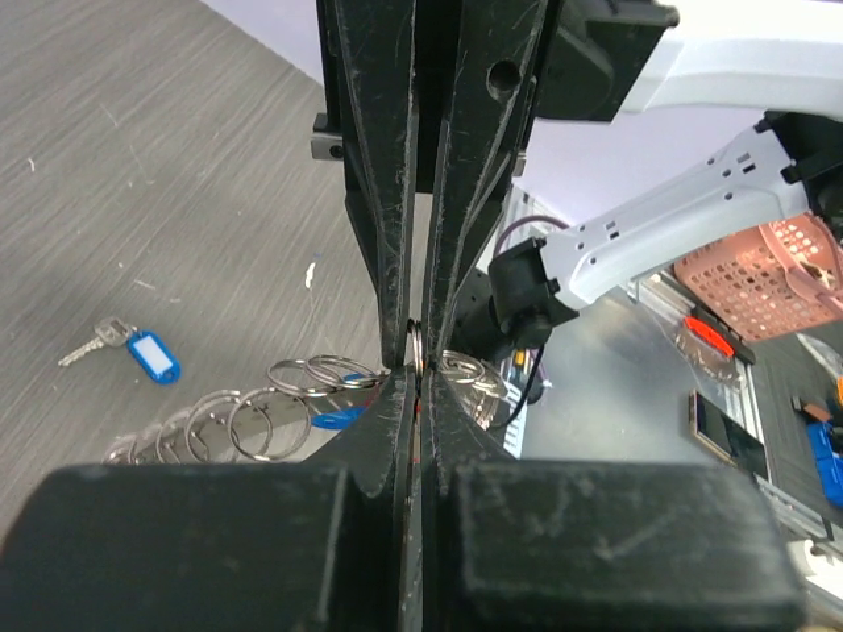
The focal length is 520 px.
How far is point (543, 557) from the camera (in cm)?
3.1
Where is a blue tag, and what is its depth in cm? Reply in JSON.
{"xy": [150, 352], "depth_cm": 40.4}
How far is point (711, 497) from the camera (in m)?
0.03
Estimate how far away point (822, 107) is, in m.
0.30
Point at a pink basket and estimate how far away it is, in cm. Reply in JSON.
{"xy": [756, 277], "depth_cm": 84.8}
